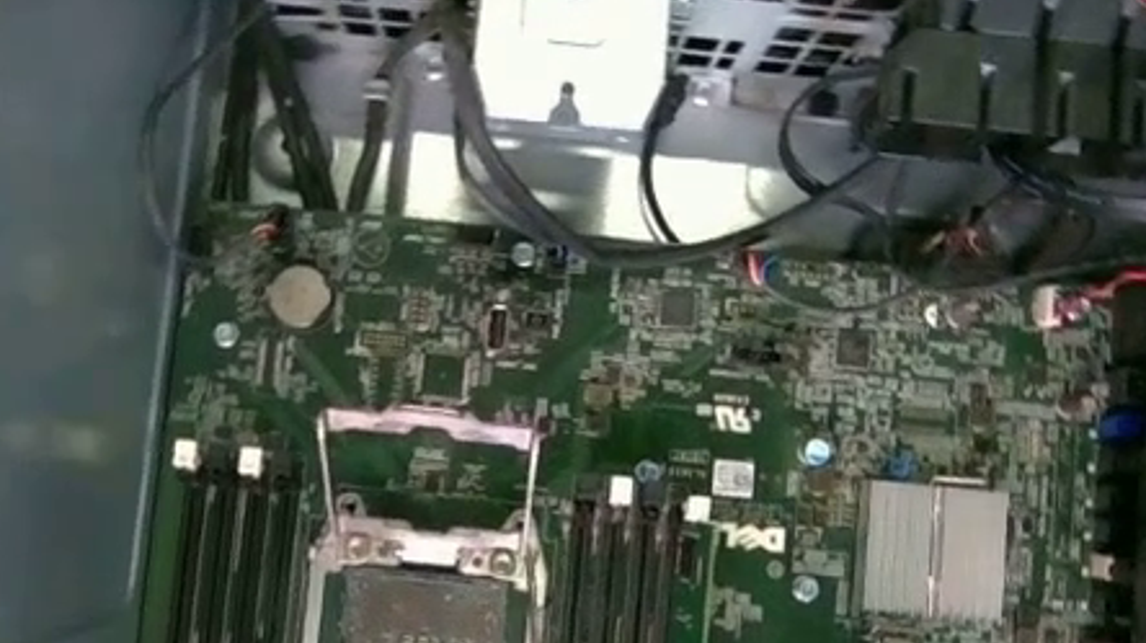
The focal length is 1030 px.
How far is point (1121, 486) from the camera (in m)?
0.32
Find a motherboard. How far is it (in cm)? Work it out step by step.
Location: (463, 453)
Opposite edges: (150, 550), (1090, 569)
Size in the image = √((1090 − 150)² + (569 − 550)²) = 940 px
Real size ≈ 30.2 cm
Distance from the camera = focal length × real size / size in the image = 1030 × 30.2 / 940 = 33.1 cm
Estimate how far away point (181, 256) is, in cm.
31.7
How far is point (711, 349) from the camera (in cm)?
33.4
